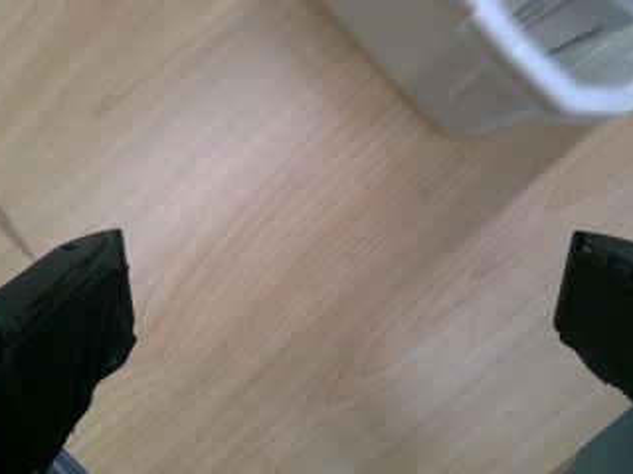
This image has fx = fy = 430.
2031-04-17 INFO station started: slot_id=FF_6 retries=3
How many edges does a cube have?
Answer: A cube has twelve edges.
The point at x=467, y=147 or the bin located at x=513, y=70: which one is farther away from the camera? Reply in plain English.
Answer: I'd go with the point at x=467, y=147.
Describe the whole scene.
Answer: A pale plastic container sits at the top right on a light wood-grain surface. Two black gripper fingers come in from the left and right edges, with nothing held between them. Most of the surface in view is bare.
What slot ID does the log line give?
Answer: FF_6
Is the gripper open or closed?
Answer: The gripper is open.
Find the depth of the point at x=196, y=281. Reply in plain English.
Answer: It's 0.258 meters away.
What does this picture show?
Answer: It shows a light wood-grain surface seen between two black gripper fingers, with part of a pale plastic container at the top right.
